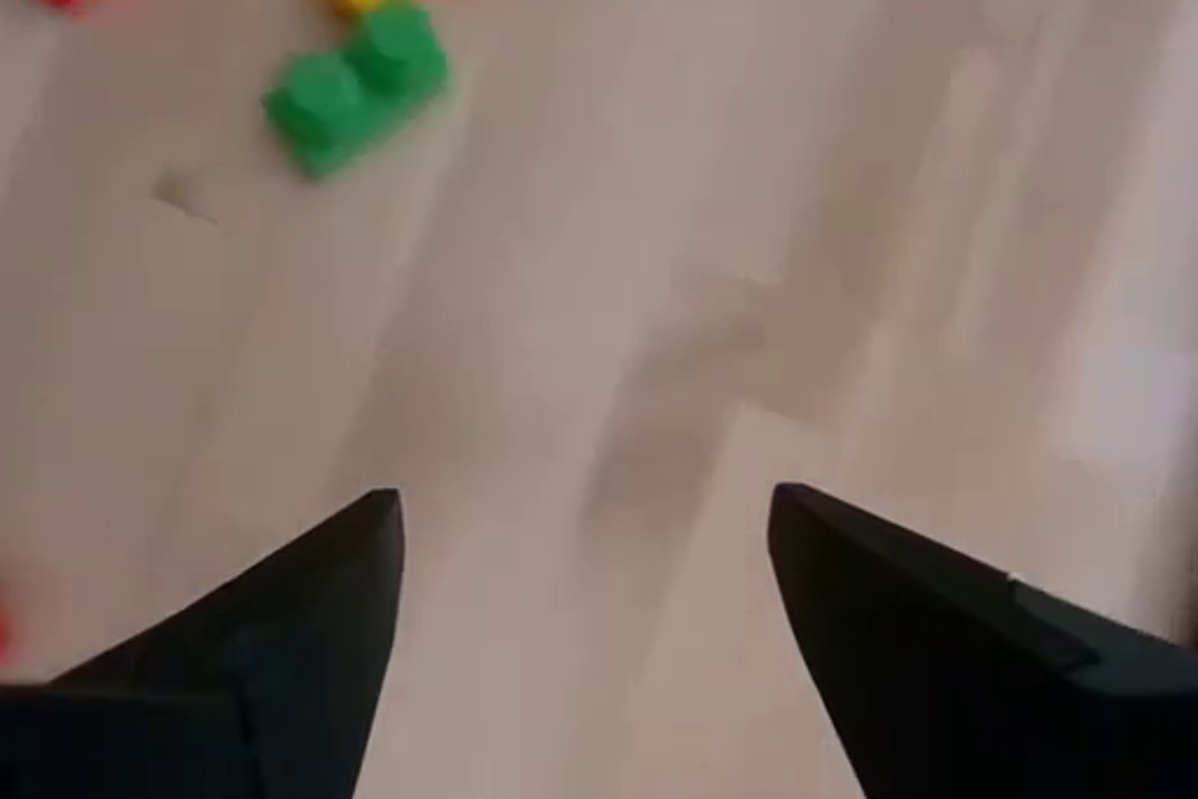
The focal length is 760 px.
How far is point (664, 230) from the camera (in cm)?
30.4
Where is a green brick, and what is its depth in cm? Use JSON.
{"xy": [351, 92], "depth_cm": 24.6}
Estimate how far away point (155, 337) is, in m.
0.27
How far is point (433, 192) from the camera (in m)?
0.29
